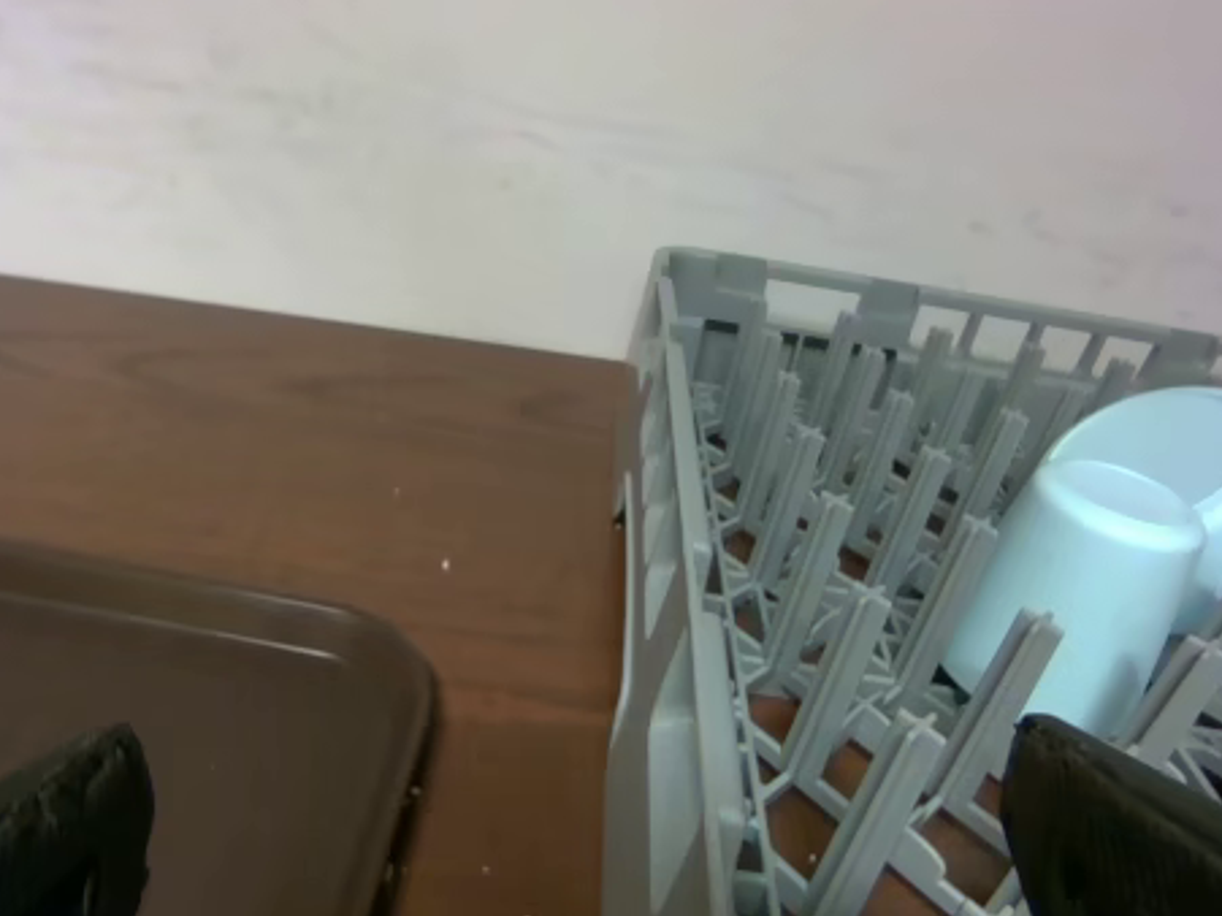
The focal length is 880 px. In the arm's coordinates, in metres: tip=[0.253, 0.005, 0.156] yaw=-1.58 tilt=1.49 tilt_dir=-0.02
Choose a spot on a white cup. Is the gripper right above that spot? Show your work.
White cup: pixel (1096, 556)
Spot straight below the gripper: below the picture
Gap right in the picture: about 0.191 m
Gap up in the picture: about 0.178 m
Picture right, in the arm's axes = (cos(yaw), sin(yaw)) = (cos(-1.58), sin(-1.58)) = (-0.009, -1.000)
Picture up, in the arm's axes = (-sin(yaw), cos(yaw)) = (1.000, -0.009)
Move = gap right * picture right + gap up * picture up = 0.191 * (-0.009, -1.000) + 0.178 * (1.000, -0.009) = (0.176, -0.193) m
New position = tip + move = (0.253, 0.005) + (0.176, -0.193) = (0.429, -0.188) m
Length of the move = sqrt(0.176^2 + (-0.193)^2) = 0.261 m
Lined up (within 0.02 m)? 0.261 >= 0.02, so no
